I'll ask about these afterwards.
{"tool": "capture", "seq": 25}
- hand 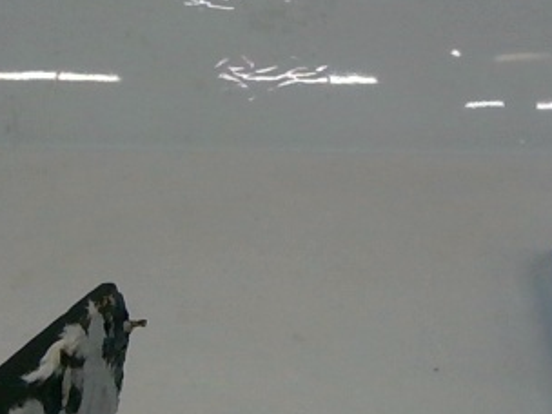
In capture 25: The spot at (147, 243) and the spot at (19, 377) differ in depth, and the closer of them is the spot at (19, 377).
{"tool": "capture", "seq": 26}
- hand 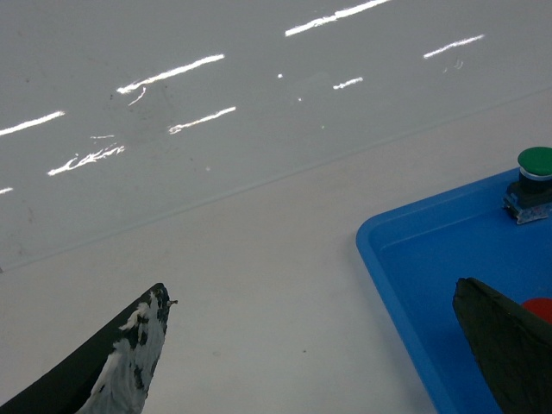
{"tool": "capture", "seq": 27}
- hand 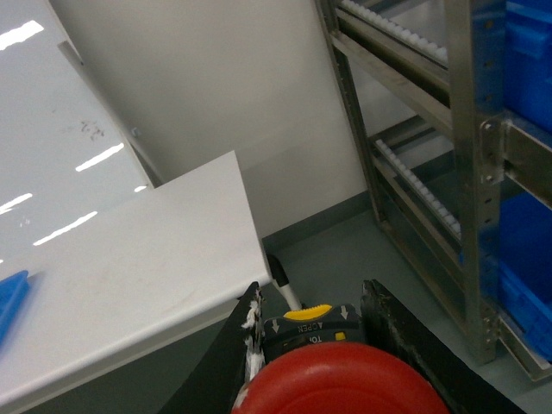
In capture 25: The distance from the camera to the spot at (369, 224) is 0.586 metres.
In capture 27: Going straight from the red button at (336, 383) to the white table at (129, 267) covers 0.745 metres.
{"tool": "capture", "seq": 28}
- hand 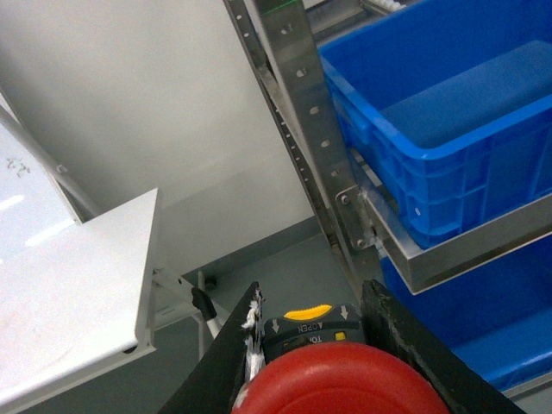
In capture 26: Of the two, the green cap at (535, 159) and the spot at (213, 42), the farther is the spot at (213, 42).
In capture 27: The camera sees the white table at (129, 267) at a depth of 0.725 metres.
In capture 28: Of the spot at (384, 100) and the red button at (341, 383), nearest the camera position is the red button at (341, 383).
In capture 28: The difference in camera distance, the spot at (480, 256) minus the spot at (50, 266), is -0.375 metres.
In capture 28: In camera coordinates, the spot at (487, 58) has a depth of 0.629 metres.
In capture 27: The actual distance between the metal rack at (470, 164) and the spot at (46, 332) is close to 0.832 metres.
